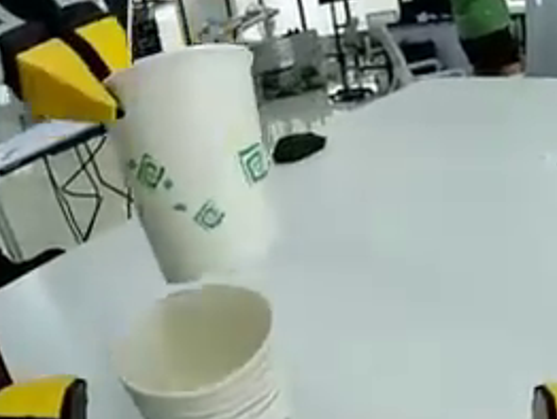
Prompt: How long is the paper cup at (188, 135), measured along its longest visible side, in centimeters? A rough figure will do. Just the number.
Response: 8

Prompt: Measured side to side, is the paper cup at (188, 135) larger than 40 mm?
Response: yes

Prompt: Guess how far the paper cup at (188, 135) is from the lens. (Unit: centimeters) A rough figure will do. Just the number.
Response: 16

